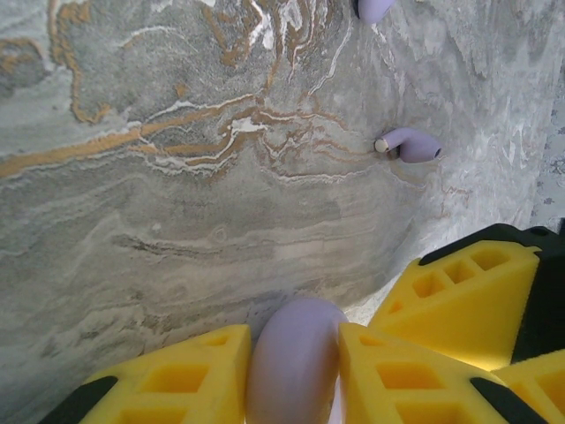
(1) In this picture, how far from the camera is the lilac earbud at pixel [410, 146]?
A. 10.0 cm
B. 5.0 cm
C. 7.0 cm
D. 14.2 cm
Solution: D. 14.2 cm
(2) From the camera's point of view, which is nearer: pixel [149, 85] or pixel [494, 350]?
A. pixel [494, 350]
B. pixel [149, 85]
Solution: B. pixel [149, 85]
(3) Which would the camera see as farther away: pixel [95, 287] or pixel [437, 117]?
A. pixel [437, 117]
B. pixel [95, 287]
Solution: A. pixel [437, 117]
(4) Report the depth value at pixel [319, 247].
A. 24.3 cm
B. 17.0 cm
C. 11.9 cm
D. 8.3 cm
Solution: C. 11.9 cm
